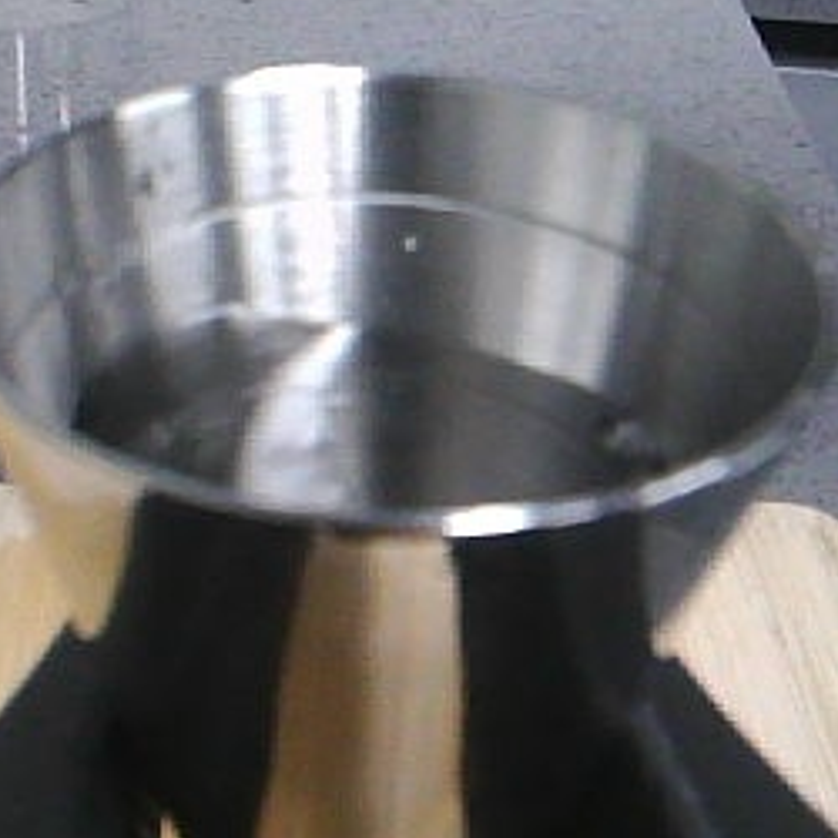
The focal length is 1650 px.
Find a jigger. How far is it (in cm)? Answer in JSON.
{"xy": [387, 383], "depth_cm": 11.4}
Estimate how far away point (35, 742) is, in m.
0.090
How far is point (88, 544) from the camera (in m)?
0.079
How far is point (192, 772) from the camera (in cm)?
9.0
